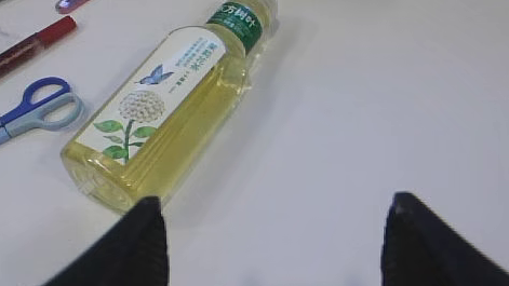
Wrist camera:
(1) What gripper opening do I need for the bottle @ (173, 104)?
Solution: 71mm.
(2) real length of the bottle @ (173, 104)?
Solution: 204mm.
(3) how far away is the bottle @ (173, 104) from the camera in this shot
Solution: 338mm.
